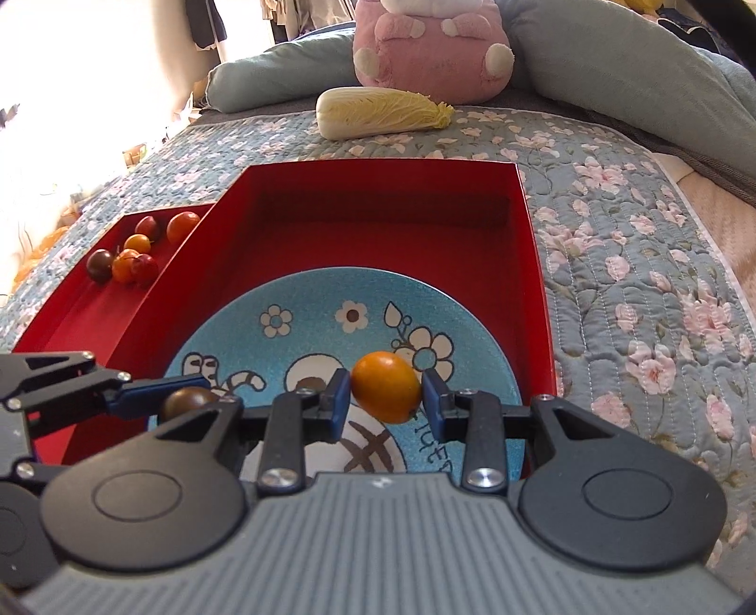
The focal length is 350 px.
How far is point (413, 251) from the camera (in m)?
0.279
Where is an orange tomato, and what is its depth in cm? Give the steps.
Location: (385, 386)
Opposite edges: (355, 363), (418, 408)
Size in pixels = sqrt((418 - 355)^2 + (408 - 363)^2) = 77 px
Real size ≈ 3.3 cm
Depth = focal length * real size / size in pixels = 350 * 3.3 / 77 = 15.0 cm
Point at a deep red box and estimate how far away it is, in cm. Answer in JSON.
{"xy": [378, 218], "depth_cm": 30.8}
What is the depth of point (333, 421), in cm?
9.6
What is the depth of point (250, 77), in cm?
68.7
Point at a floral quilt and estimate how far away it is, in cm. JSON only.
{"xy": [638, 294], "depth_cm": 22.0}
